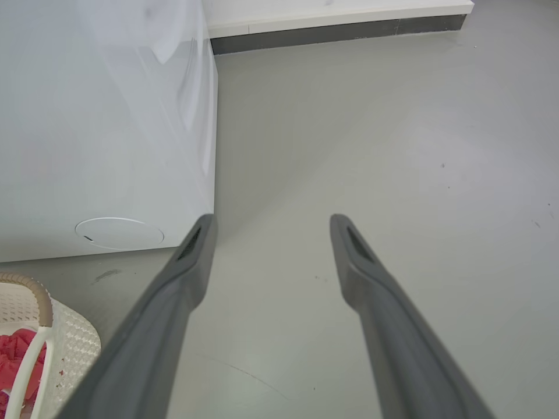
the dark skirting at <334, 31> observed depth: 76.4 cm
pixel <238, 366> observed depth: 39.5 cm
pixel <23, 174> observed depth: 27.2 cm
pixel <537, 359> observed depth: 38.0 cm
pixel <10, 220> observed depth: 34.2 cm
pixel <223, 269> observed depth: 46.9 cm
